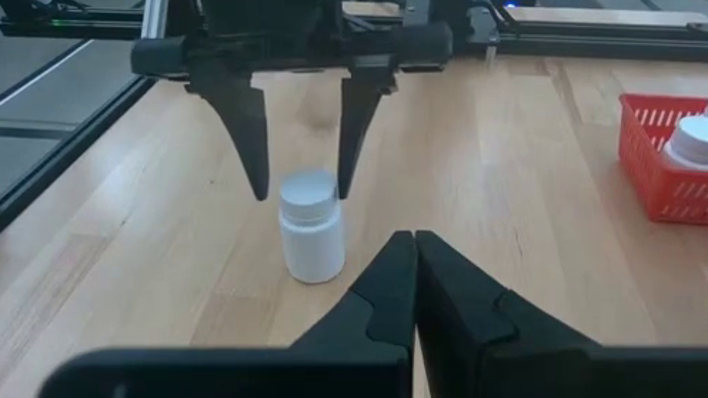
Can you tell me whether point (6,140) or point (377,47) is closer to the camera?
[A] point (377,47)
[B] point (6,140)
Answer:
A
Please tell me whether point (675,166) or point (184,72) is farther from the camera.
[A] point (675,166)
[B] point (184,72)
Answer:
A
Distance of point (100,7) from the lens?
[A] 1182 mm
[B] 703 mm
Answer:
B
